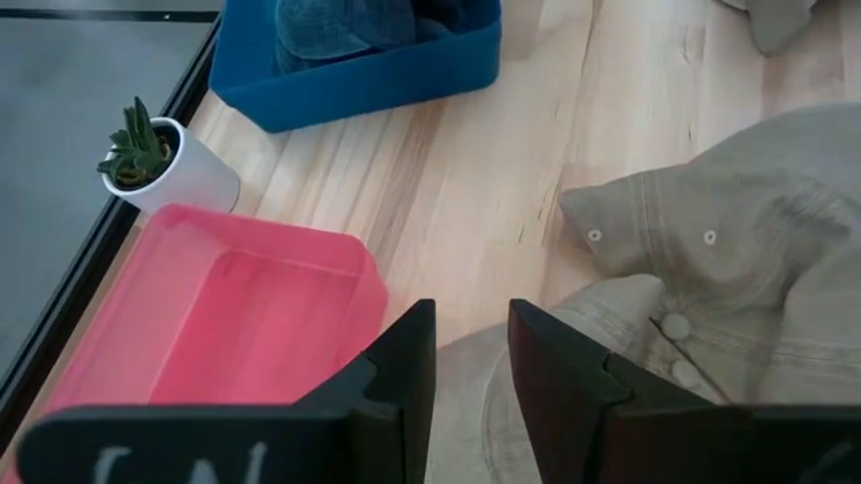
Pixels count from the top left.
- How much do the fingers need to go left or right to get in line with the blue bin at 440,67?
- Left 0.6 cm.
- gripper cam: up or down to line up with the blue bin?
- Up.
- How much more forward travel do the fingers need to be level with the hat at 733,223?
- 13.3 cm.
